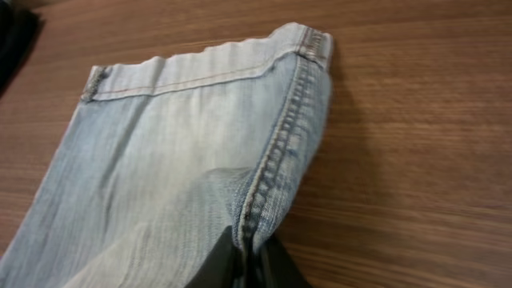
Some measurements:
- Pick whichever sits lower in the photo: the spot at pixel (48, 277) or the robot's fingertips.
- The spot at pixel (48, 277).
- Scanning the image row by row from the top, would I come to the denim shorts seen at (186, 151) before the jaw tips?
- Yes.
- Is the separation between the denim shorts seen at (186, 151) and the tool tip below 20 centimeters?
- Yes.
